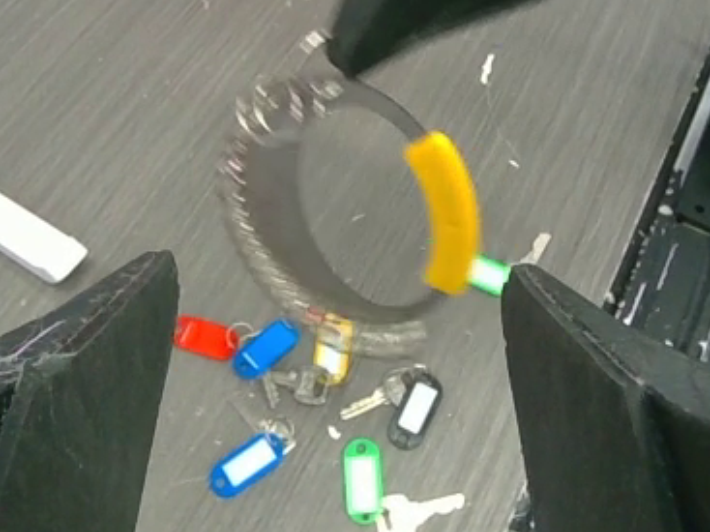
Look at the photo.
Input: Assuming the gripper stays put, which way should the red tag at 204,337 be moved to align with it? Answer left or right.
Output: right
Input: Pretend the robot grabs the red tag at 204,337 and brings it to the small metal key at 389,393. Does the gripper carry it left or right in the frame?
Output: right
